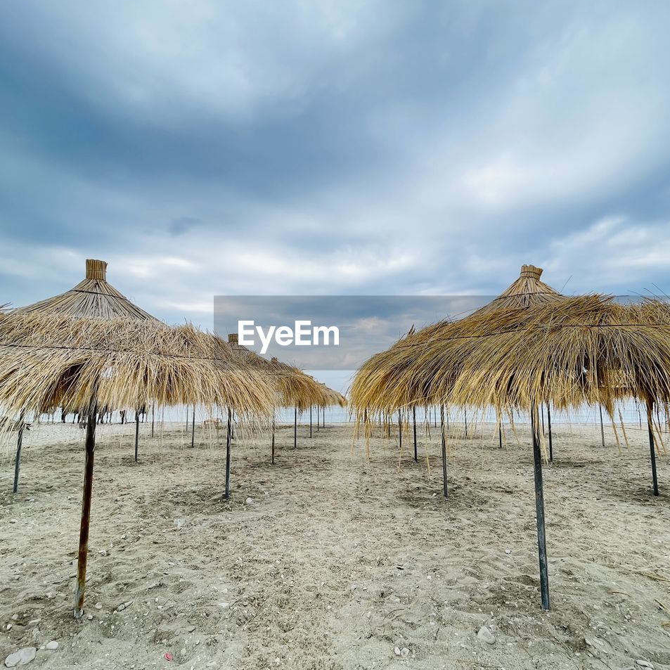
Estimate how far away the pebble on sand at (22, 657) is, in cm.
260.0
